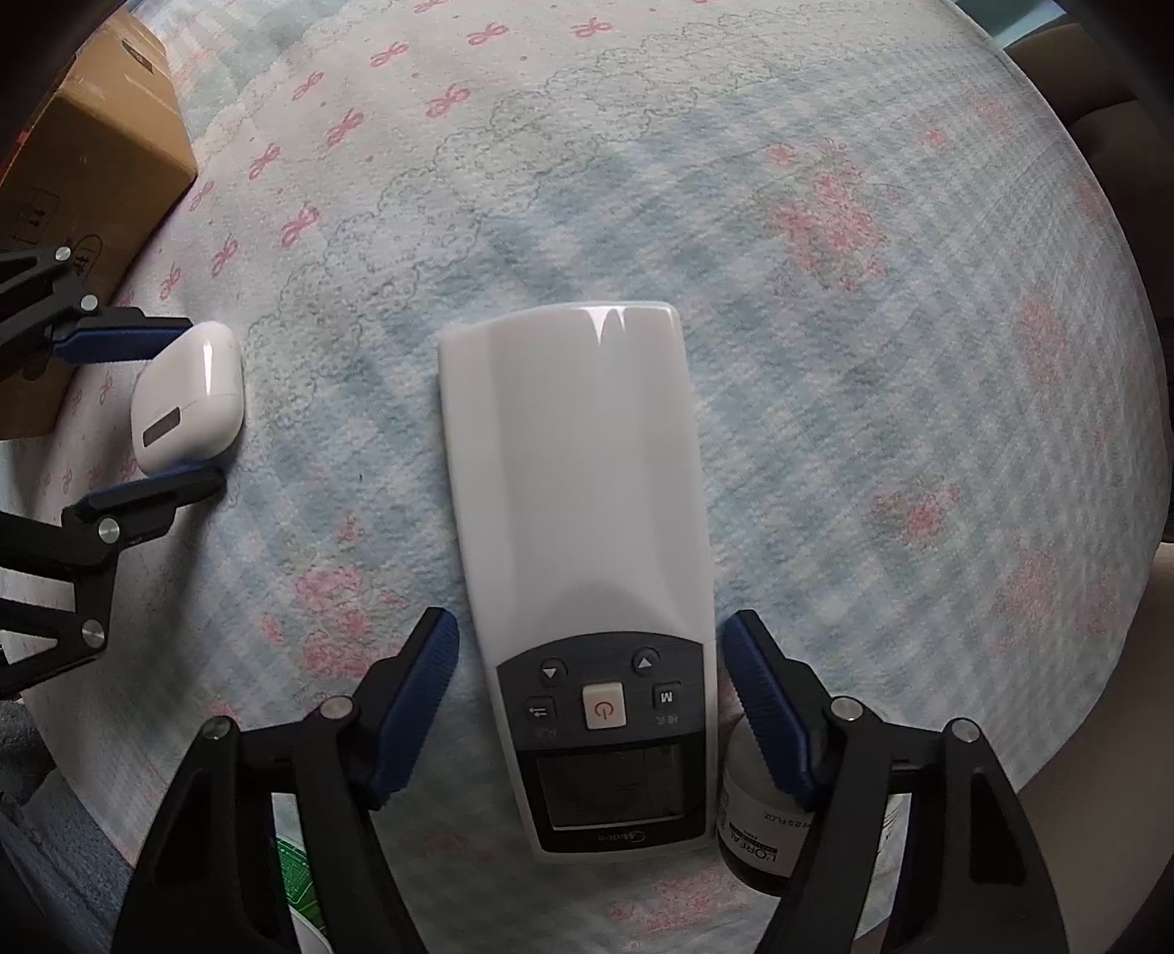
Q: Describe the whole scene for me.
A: A white remote with a dark control panel lies on a round table covered in a pale blue checked cloth with pink flowers and bows. One gripper is positioned around the remote's lower end, while another at the left holds a small white rounded case. A cardboard box sits at the upper left, and a small labelled bottle is near the bottom.
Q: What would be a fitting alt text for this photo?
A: Black gripper jaws with blue pads reach toward objects on a table covered with a floral, checked cloth.
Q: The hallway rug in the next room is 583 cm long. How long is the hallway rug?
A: The hallway rug is 583 cm long.
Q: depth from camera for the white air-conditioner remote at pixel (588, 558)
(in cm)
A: Depth: 10.2 centimetres.
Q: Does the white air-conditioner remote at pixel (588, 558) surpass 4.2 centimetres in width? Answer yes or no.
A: Yes.
